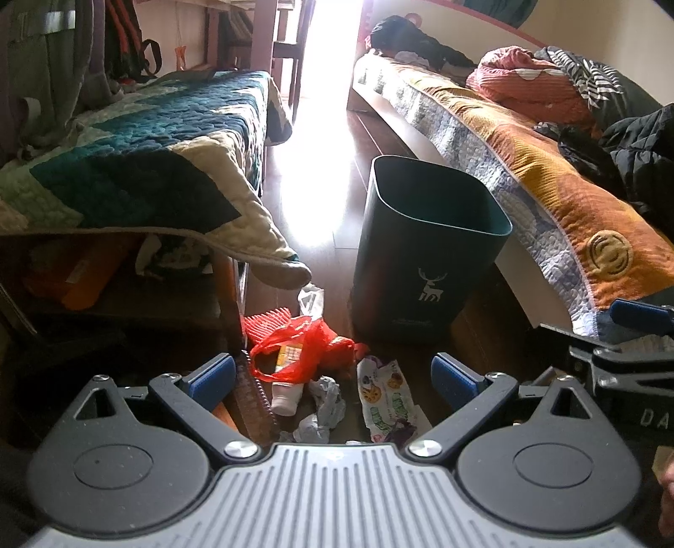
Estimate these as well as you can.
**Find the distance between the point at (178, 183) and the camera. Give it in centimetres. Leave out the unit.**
27.0

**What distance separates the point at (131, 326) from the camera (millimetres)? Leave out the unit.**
427

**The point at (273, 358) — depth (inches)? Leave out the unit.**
19.9

